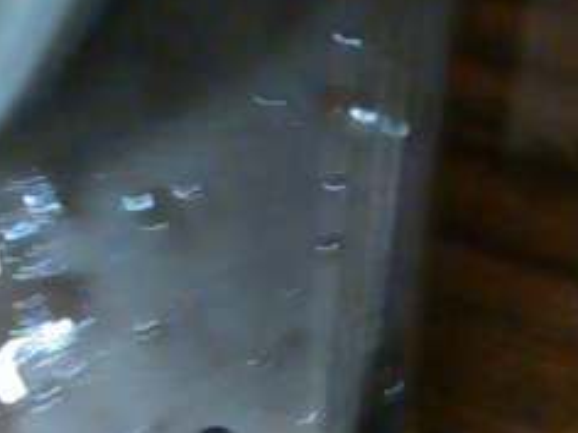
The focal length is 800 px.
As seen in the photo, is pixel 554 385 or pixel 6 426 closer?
pixel 554 385

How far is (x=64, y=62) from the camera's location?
0.107 m

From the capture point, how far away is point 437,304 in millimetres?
95

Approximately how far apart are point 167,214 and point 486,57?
0.047 m

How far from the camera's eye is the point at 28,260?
12.0 cm

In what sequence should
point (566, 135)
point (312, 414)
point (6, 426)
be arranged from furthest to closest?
point (6, 426)
point (312, 414)
point (566, 135)

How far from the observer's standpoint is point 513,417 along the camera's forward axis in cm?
9.5

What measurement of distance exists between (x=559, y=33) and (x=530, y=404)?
0.043 meters

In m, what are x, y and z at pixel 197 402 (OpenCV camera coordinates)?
(-0.013, 0.026, 0.114)

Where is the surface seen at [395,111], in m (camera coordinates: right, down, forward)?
(0.012, -0.012, 0.091)

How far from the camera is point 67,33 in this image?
0.106 m

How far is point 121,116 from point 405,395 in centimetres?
5.2

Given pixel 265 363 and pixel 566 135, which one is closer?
pixel 566 135

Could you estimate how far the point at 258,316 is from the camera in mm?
106

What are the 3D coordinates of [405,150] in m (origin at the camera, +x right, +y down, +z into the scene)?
(0.014, -0.008, 0.091)

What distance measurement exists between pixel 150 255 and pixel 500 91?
0.053 metres

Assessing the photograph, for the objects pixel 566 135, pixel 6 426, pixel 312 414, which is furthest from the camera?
pixel 6 426

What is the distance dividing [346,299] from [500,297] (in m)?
0.019

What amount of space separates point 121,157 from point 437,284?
45 mm

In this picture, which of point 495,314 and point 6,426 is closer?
point 495,314

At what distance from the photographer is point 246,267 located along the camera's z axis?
10.5cm

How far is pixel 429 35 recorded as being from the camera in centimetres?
8.7

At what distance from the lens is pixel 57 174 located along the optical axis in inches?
4.45
